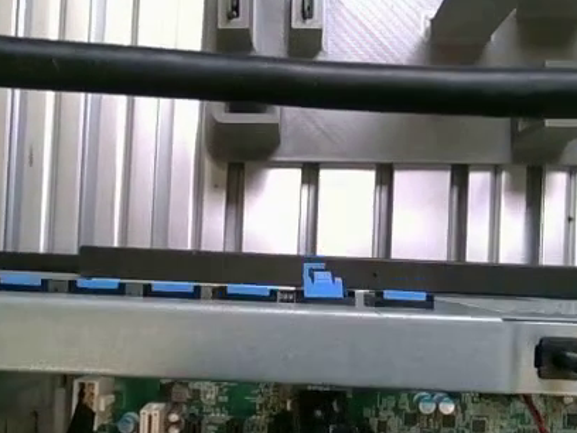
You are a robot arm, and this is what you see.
Point column 559, row 166 appears at a camera distance of 0.298 m.
Seen from the camera, point column 147, row 104 lies at a depth of 0.301 m.
Of point column 273, row 336 and point column 560, row 413, the camera is closer to point column 273, row 336.
